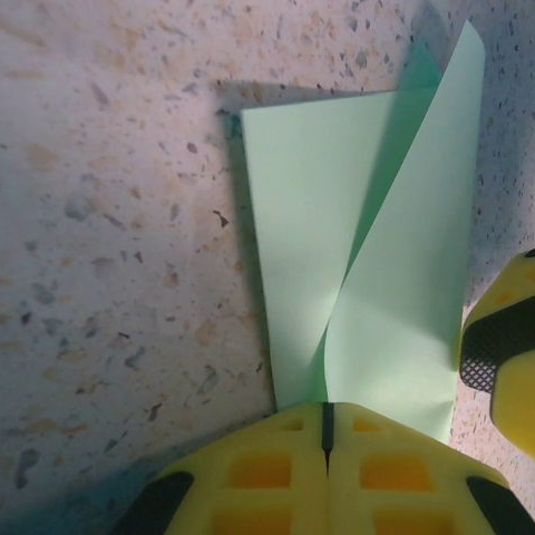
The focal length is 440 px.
<question>What depth would a depth sensor at the camera report for the paper near (361, 181) in inches?</question>
<answer>Approximately 3.8 inches</answer>
<question>how much up/down does the arm need to go, in the gripper frame, to face the paper near (361, 181) straight on
Give it in inches.</question>
<answer>Up 1.8 inches</answer>
<question>The gripper needs to line up with the paper near (361, 181); what side-to-side move does that take in inches?</question>
<answer>Right 0.3 inches</answer>
